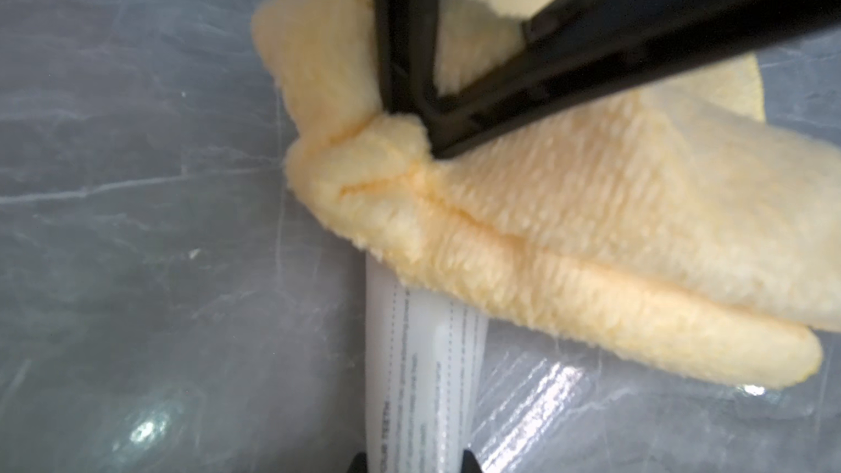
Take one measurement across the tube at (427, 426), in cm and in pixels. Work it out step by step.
True size ~ 2.5 cm
Endpoints: (365, 426), (471, 426)
Size in pixels = 471 - 365 = 106 px
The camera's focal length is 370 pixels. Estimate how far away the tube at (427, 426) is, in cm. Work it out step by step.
Distance from the camera = focal length * true size / size in pixels = 370 * 2.5 / 106 = 8.7 cm
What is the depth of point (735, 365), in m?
0.079
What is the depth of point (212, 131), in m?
0.111
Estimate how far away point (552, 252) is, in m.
0.070
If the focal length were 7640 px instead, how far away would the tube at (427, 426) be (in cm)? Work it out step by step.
Distance from the camera = focal length * true size / size in pixels = 7640 * 2.5 / 106 = 180.2 cm
